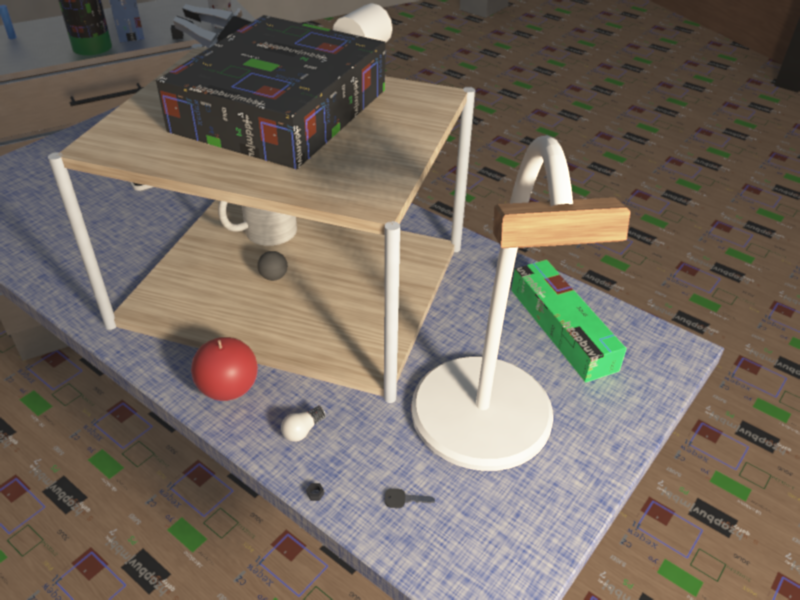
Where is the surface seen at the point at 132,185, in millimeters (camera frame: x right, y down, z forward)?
(-420, -180, 1175)

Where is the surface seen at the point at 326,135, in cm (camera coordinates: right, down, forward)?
(-7.9, -17.7, 80.8)

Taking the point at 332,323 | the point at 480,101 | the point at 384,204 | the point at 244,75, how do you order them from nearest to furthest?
1. the point at 384,204
2. the point at 244,75
3. the point at 332,323
4. the point at 480,101

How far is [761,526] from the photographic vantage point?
162.5cm

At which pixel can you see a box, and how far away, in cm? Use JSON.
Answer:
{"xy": [273, 89], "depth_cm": 77.2}

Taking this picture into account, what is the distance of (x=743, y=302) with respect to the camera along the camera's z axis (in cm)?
217.2

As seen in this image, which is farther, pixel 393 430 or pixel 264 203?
pixel 393 430

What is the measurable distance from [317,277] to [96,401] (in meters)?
1.096

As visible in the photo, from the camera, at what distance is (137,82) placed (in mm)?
1756

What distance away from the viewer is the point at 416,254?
104.8 centimetres

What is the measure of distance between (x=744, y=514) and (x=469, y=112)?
1209 millimetres

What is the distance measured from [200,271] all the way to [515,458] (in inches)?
19.48

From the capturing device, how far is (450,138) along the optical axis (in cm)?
284.4

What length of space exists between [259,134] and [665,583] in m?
1.264

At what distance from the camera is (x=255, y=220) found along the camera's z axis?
103.1cm

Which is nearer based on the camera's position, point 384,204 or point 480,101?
point 384,204

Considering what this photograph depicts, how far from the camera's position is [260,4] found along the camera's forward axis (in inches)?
138.00

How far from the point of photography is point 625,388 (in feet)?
2.905
